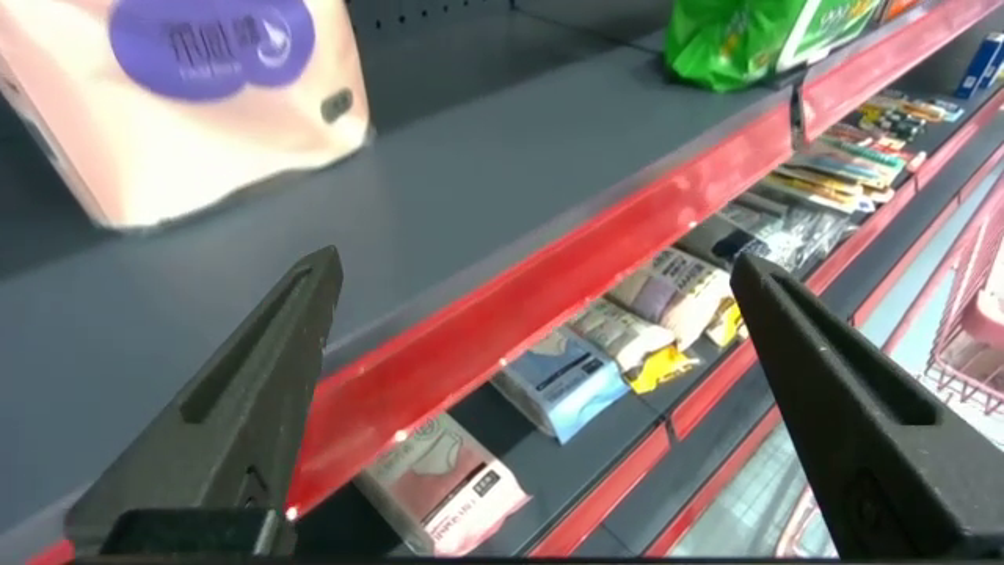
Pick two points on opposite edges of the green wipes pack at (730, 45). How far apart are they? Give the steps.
Real span: about 13.7 cm
Edge pixels: (665, 45), (840, 45)
Apparent span = 840 - 665 = 175 px
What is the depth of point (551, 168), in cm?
29.4
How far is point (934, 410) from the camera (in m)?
0.081
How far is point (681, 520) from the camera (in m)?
0.961
